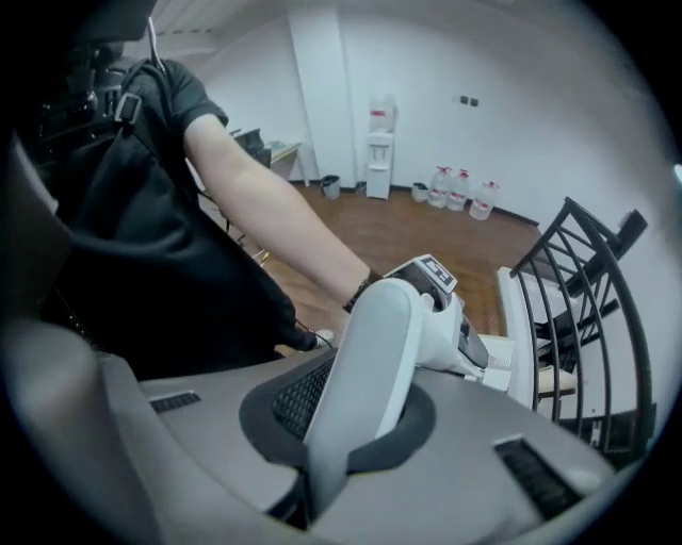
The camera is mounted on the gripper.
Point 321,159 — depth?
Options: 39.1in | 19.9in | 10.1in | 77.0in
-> 77.0in
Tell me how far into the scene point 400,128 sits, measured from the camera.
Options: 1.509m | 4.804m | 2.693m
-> 1.509m
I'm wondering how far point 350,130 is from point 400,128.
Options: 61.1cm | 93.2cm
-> 61.1cm
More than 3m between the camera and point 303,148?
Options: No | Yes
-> No
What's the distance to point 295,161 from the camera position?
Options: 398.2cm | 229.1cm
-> 229.1cm
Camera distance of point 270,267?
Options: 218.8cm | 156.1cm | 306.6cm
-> 156.1cm
